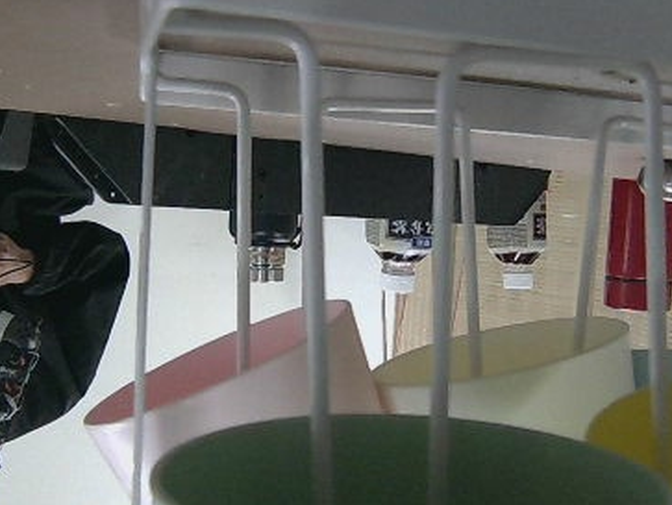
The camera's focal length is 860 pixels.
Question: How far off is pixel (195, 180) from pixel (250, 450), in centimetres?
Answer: 38.0 centimetres

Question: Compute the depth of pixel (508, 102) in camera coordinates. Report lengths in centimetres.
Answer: 26.3 centimetres

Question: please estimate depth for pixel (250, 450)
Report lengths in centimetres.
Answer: 15.2 centimetres

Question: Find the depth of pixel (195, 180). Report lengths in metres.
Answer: 0.518 metres

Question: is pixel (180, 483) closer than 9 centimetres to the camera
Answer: no

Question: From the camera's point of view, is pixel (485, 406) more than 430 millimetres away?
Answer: no

